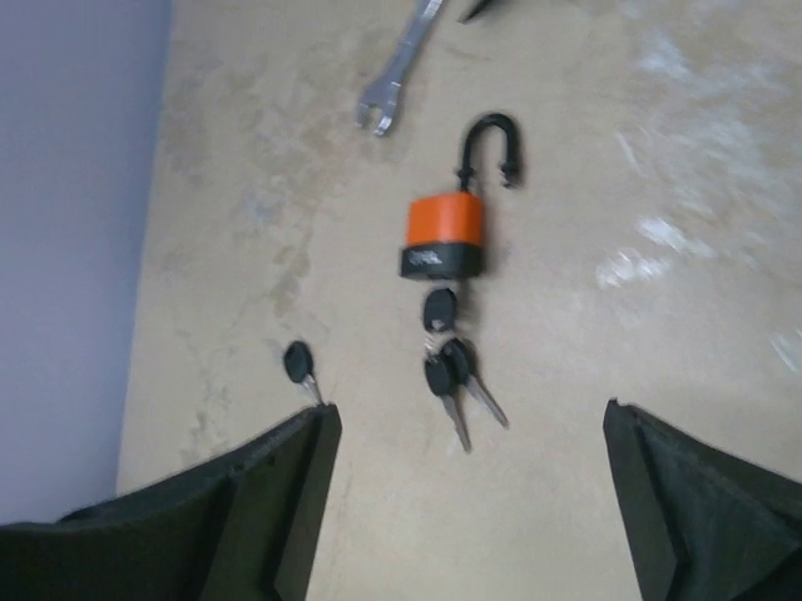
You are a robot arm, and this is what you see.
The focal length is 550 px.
**Picture a shutter sliding down over the image from the top. Which gets covered first: the orange padlock or the key at (456, 351)?**
the orange padlock

**Sorting the key at (456, 351) and the orange padlock by pixel row counted from the top, smallest first, which ends up first in the list: the orange padlock or the key at (456, 351)?**
the orange padlock

